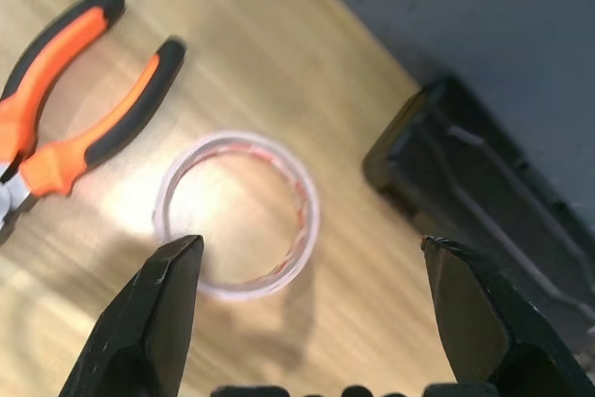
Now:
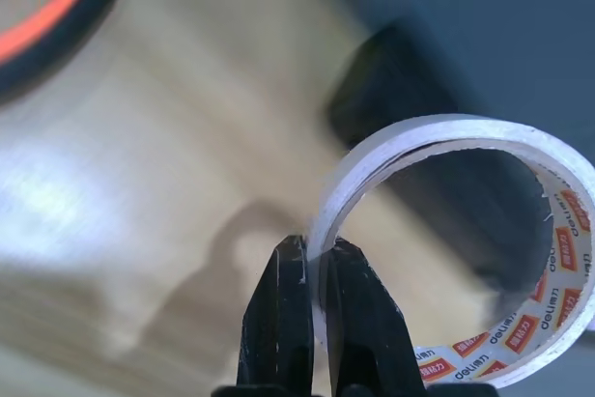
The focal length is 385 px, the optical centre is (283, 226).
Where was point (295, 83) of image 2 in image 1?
[337, 130]
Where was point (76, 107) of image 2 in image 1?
[152, 155]
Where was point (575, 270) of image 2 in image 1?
hidden
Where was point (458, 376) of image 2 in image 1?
out of view
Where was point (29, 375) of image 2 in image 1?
hidden
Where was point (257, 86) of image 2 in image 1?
[300, 134]
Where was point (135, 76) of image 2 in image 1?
[198, 130]
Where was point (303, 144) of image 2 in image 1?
[337, 184]
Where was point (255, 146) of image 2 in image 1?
[290, 185]
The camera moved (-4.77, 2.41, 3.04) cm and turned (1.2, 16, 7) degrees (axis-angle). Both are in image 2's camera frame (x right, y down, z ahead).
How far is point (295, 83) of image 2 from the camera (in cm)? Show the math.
Same point in image 1: (337, 130)
Lens distortion: small
Without the rotation = (337, 130) rotated by (-1.2, -16, -7) degrees = (217, 139)
Shift in x = 217 - 295 = -78 px
Pixels from centre = 217 - 283 = -66 px
Depth = (focal length * move right - pixels from centre * move ahead) / shift = (385 * (-4.77) - (-66) * 3.04) / (-78) = (-1836.45 - (-200.64)) / (-78) = -1635.81 / (-78) = 21.0 cm
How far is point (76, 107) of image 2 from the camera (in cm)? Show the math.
Same point in image 1: (152, 155)
Lens distortion: small
Without the rotation = (152, 155) rotated by (-1.2, -16, -7) degrees = (8, 179)
Shift in y = 179 - 107 = 72 px
Pixels from centre = 179 - 226 = -47 px
Depth = (focal length * move down - pixels from centre * move ahead) / shift = (385 * 2.41 - (-47) * 3.04) / 72 = (927.85 - (-142.88)) / 72 = 1070.73 / 72 = 14.9 cm
